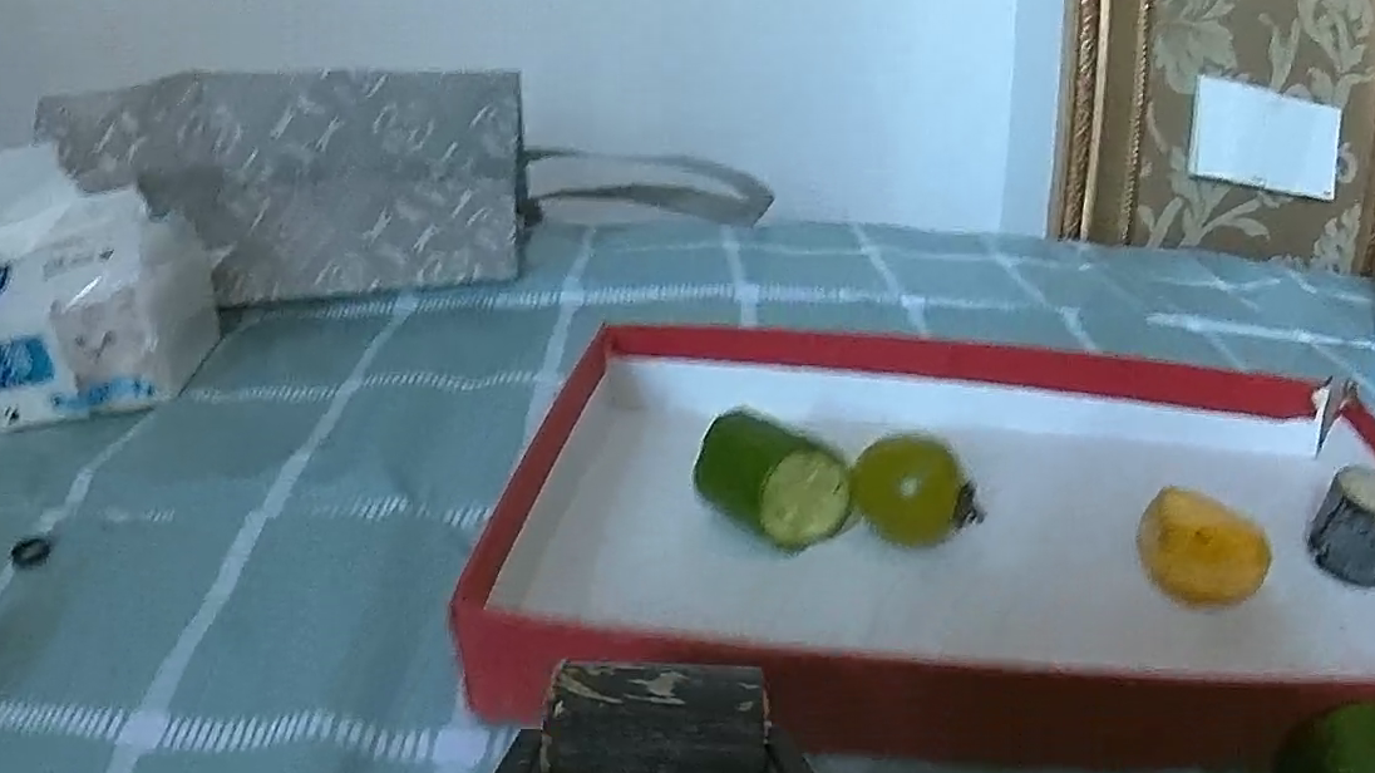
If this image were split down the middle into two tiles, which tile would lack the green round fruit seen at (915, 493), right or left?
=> left
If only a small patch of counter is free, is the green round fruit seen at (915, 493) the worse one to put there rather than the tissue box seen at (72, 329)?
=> no
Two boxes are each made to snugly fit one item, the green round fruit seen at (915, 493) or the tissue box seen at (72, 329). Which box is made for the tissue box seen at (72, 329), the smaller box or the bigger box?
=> the bigger box
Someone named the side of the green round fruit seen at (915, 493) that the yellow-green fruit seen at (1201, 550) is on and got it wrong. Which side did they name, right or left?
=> left
